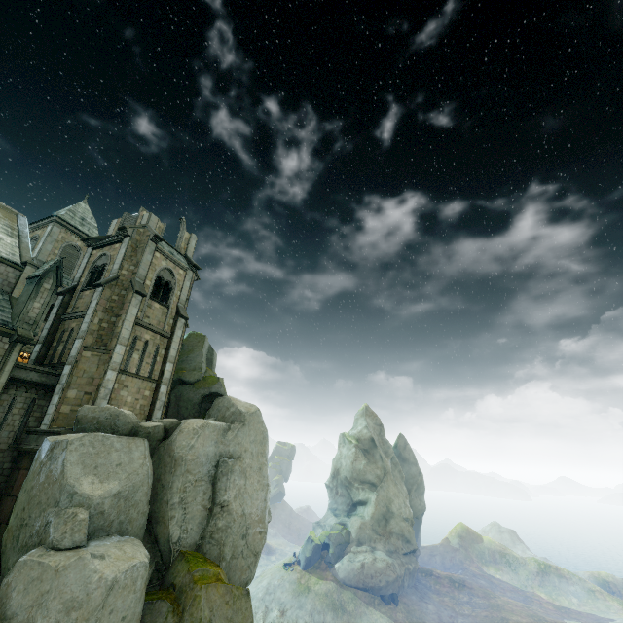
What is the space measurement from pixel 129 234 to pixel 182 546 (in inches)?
800

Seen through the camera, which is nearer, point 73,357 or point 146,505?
point 146,505

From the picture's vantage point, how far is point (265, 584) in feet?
153

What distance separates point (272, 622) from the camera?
41062 millimetres

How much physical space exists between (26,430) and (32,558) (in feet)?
26.0

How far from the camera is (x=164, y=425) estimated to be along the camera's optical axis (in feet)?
63.7

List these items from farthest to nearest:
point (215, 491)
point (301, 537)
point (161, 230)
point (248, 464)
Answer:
point (301, 537) > point (161, 230) > point (248, 464) > point (215, 491)

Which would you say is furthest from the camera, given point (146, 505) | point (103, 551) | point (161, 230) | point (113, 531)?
point (161, 230)

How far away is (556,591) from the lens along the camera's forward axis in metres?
55.5

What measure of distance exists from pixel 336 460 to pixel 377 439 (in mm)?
9706

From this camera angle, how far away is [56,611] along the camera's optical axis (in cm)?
1062

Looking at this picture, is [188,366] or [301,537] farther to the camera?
[301,537]

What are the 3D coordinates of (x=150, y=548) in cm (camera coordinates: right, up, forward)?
(-827, -1216, 1598)

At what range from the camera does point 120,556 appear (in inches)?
495

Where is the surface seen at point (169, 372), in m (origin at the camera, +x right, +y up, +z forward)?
(-10.55, -4.53, 23.20)

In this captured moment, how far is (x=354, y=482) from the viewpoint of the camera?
196ft

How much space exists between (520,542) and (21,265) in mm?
107920

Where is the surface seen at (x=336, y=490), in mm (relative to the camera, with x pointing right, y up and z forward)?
(4943, -35571, 62031)

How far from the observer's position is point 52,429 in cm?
1642

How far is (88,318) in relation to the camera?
19.8 metres

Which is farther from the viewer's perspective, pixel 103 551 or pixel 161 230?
pixel 161 230

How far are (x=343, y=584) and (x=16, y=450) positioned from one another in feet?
156

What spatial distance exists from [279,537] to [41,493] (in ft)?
258
